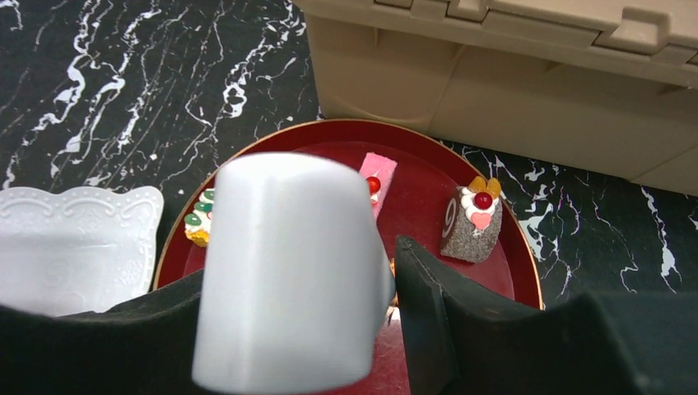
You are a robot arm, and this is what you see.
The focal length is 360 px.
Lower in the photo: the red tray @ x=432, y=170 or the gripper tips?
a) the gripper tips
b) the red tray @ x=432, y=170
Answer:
a
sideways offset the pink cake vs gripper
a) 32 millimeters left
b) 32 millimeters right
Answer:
b
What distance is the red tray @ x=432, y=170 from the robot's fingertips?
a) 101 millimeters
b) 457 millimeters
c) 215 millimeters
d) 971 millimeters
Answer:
c
